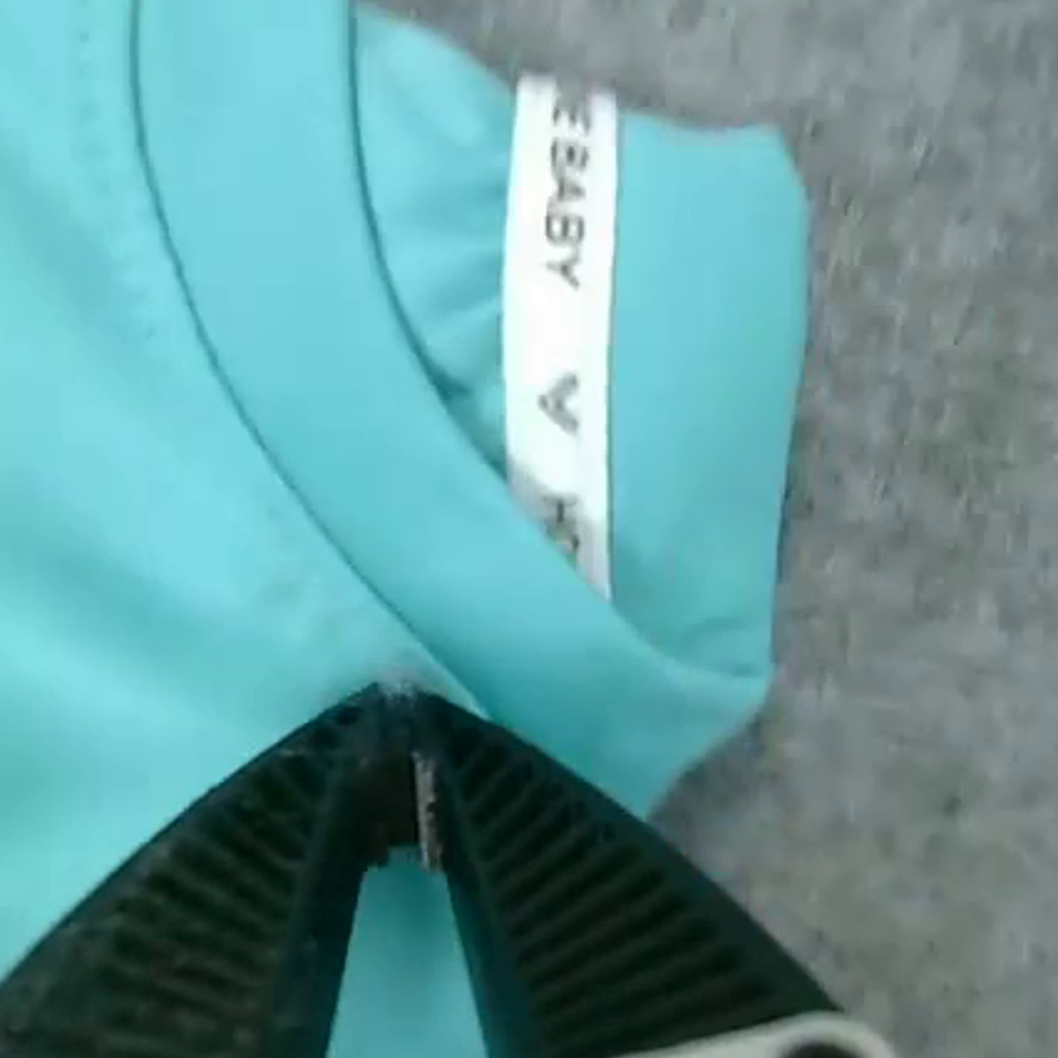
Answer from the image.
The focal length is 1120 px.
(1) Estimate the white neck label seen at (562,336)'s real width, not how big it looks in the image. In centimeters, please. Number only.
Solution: 1.3
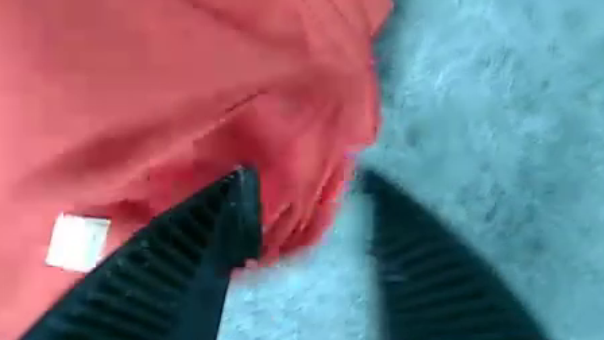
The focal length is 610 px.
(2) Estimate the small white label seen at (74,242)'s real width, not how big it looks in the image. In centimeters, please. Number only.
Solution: 1.6
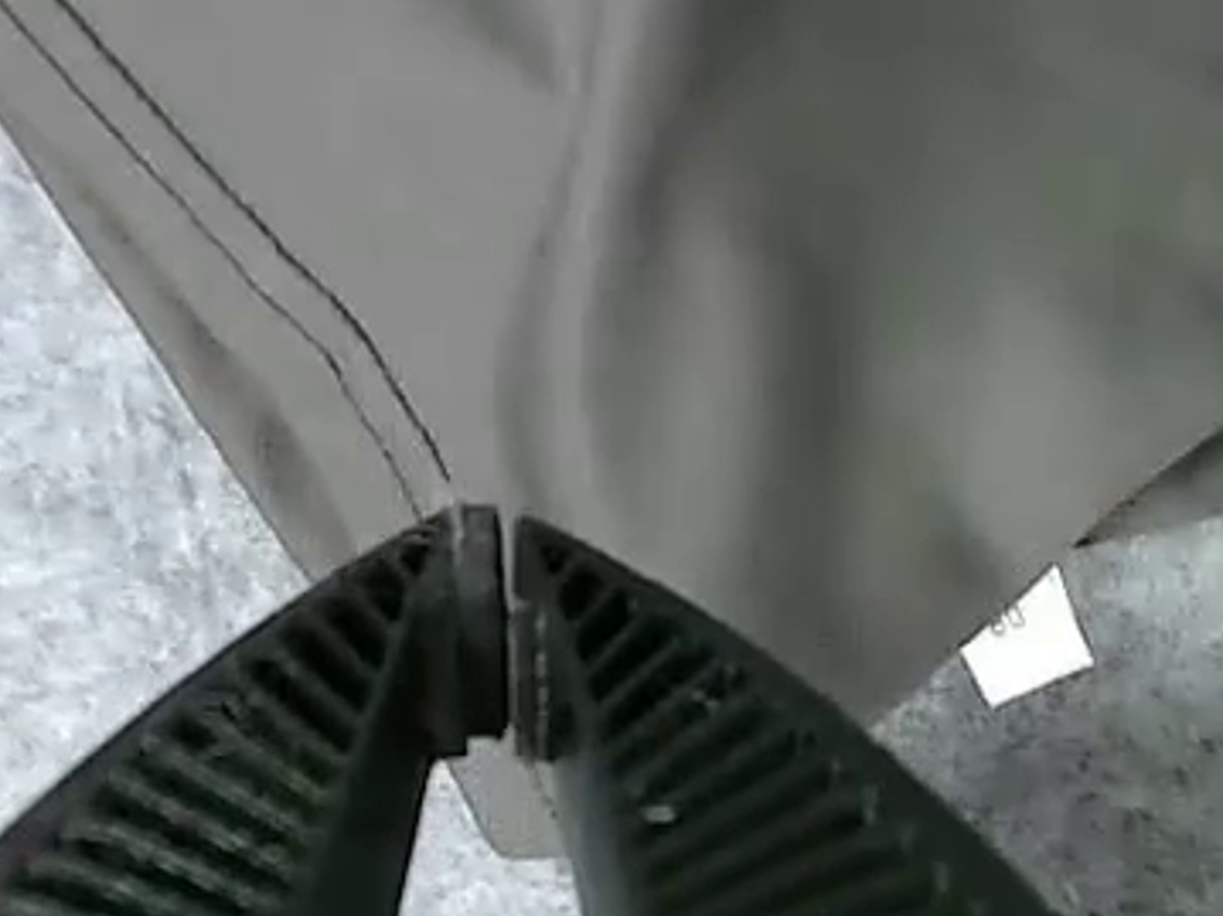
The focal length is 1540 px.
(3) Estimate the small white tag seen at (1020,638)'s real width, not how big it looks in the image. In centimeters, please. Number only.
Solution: 1.6
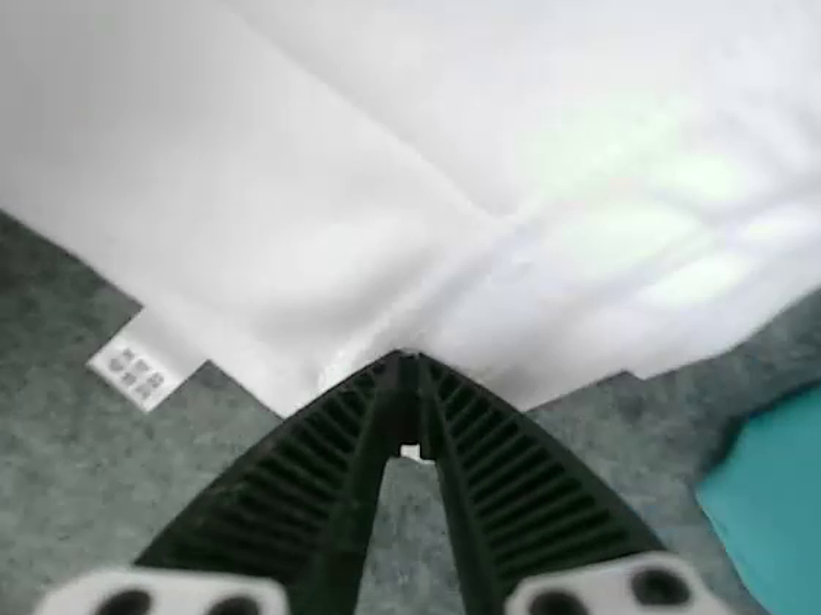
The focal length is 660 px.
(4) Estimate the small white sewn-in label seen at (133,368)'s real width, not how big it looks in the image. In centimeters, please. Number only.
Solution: 1.8
